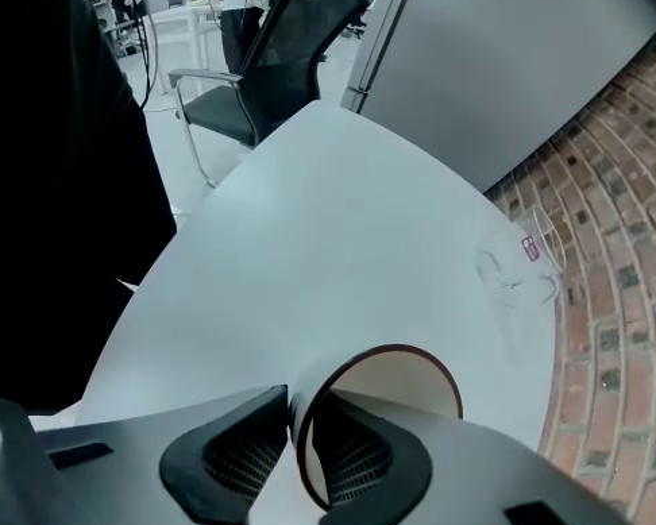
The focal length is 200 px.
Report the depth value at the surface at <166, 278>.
Maybe 14.3 centimetres.
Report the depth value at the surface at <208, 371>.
Maybe 12.7 centimetres.
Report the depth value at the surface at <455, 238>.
Maybe 26.2 centimetres.
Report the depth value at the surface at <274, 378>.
Maybe 14.0 centimetres.
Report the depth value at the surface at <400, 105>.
Maybe 51.1 centimetres.
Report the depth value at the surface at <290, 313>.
Maybe 16.4 centimetres.
